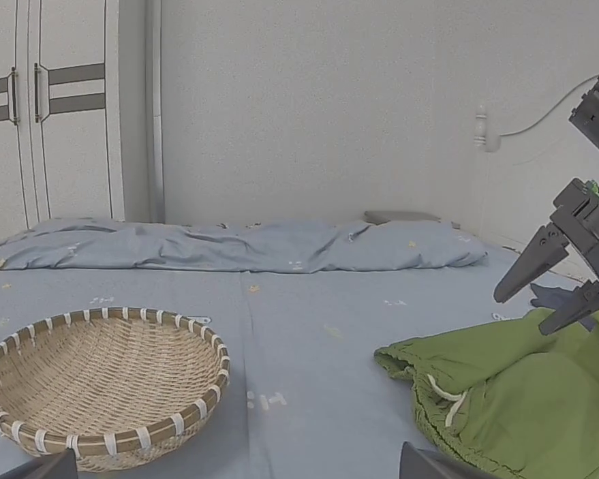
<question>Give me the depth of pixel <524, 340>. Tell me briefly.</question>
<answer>It's roughly 46.7 centimeters from the lens.</answer>
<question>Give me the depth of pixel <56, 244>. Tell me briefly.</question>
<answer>It's roughly 85.2 centimeters from the lens.</answer>
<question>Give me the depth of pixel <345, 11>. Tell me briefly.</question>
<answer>It's roughly 181.1 centimeters from the lens.</answer>
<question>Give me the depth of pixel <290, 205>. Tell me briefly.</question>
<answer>It's roughly 197.3 centimeters from the lens.</answer>
